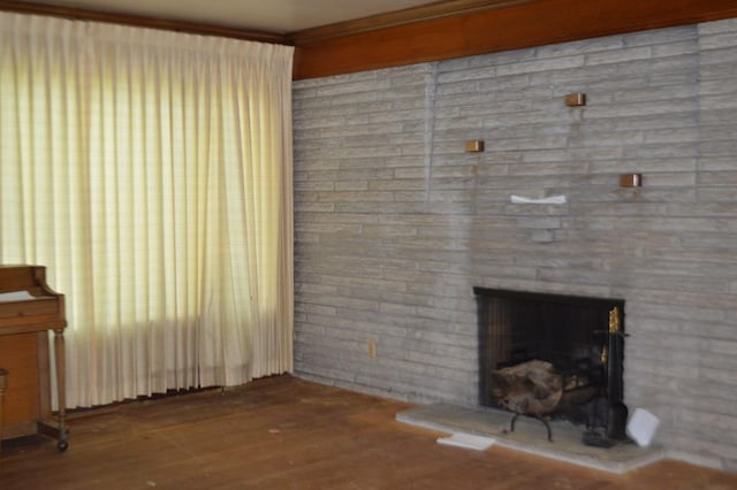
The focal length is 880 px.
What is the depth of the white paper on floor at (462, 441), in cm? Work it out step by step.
Edge pixels: (440, 437), (491, 446)
True size ≈ 27.5 cm
Size in the image = sqrt((491 - 440)^2 + (446 - 437)^2) = 52 px
Distance = focal length * true size / size in the image = 880 * 27.5 / 52 = 465.4 cm
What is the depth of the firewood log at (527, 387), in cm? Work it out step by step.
Edge pixels: (491, 387), (563, 387)
True size ≈ 37.8 cm
Size in the image = 563 - 491 = 72 px
Distance = focal length * true size / size in the image = 880 * 37.8 / 72 = 462.0 cm
